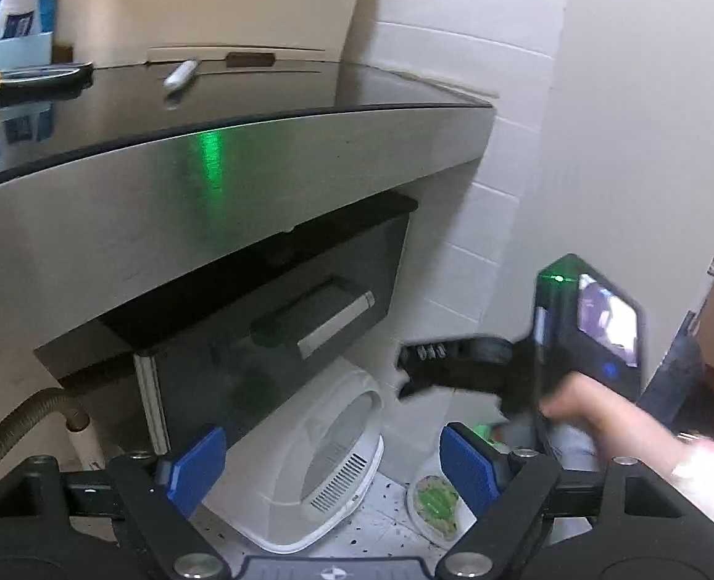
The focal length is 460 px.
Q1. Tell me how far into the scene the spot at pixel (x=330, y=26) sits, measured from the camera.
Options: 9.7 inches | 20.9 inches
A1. 20.9 inches

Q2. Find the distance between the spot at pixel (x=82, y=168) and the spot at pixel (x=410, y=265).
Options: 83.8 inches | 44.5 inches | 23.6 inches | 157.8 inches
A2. 23.6 inches

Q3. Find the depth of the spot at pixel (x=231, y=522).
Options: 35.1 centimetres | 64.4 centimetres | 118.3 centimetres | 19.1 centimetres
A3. 64.4 centimetres

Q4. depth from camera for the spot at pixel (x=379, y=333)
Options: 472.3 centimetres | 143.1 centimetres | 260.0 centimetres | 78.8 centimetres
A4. 78.8 centimetres

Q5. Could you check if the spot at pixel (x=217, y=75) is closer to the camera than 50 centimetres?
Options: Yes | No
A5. Yes

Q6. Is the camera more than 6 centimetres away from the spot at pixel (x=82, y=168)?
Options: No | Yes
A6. Yes

